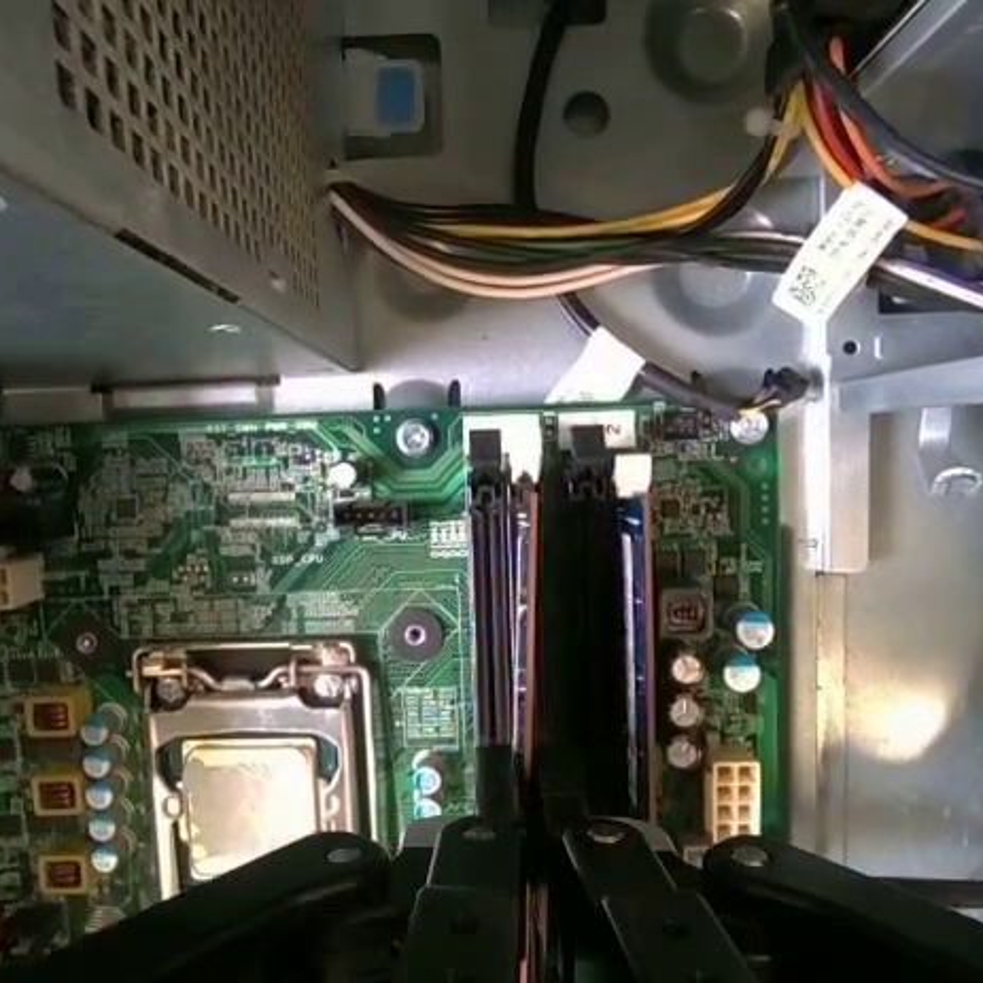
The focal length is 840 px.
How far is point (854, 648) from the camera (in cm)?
20.0
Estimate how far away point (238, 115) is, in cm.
10.5
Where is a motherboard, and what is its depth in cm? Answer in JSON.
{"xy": [107, 659], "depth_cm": 19.0}
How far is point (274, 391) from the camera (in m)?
0.188
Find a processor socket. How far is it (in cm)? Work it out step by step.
Position in the image: (257, 727)
Endpoints: (154, 773), (371, 746)
Span in the image = √((371 - 154)² + (773 - 746)²) = 219 px
Actual span ≈ 4.9 cm
Depth = focal length × actual span / span in the image = 840 × 4.9 / 219 = 18.8 cm
